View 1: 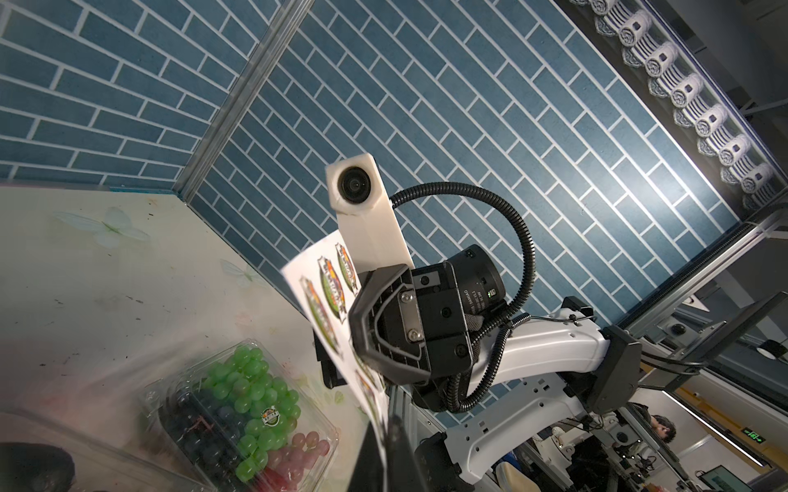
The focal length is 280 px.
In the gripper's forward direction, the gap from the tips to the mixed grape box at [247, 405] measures 15 cm.
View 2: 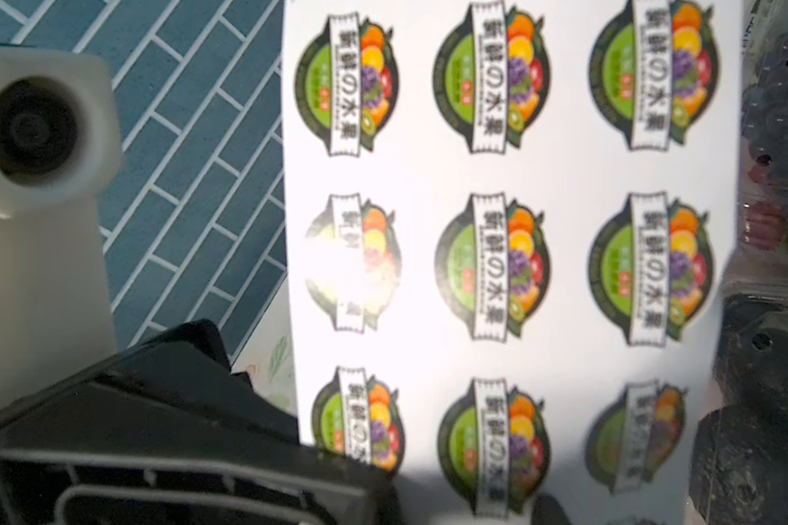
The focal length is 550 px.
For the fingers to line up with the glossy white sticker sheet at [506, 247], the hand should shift 1 cm to the right.
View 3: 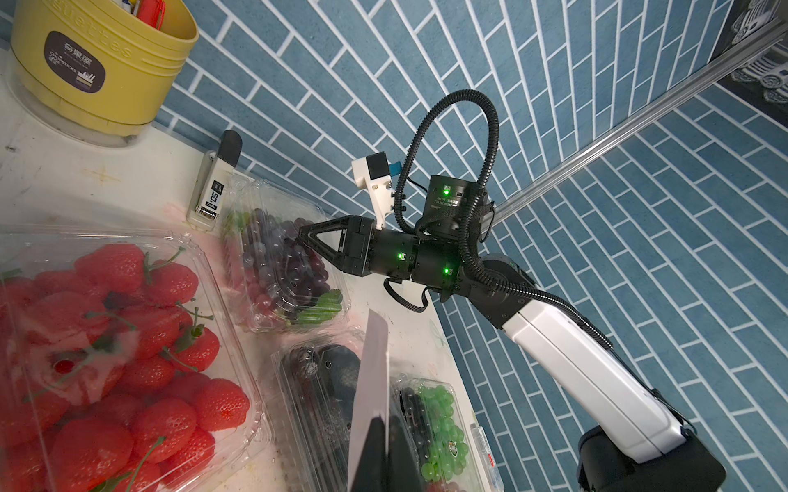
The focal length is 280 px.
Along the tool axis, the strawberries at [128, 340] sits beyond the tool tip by 9 cm.
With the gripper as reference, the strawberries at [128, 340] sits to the left.
